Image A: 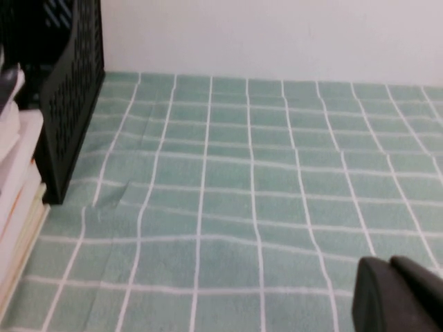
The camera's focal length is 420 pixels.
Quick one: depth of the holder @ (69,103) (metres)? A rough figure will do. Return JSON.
{"value_m": 0.36}
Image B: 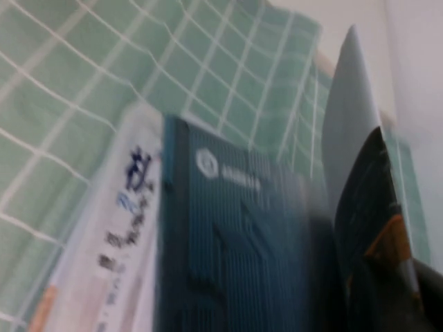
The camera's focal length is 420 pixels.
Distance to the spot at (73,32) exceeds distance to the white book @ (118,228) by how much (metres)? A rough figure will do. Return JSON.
{"value_m": 0.05}
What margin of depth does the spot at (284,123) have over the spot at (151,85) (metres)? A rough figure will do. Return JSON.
{"value_m": 0.10}
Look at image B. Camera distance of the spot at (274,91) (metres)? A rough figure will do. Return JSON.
{"value_m": 0.48}
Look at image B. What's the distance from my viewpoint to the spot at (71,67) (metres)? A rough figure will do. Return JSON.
{"value_m": 0.31}
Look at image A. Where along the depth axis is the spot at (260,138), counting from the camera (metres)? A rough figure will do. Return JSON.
{"value_m": 0.43}
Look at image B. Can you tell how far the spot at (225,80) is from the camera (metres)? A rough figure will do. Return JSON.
{"value_m": 0.43}
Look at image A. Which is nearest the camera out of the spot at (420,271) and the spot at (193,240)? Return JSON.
{"value": "spot at (420,271)"}
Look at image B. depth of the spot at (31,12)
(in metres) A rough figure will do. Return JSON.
{"value_m": 0.30}
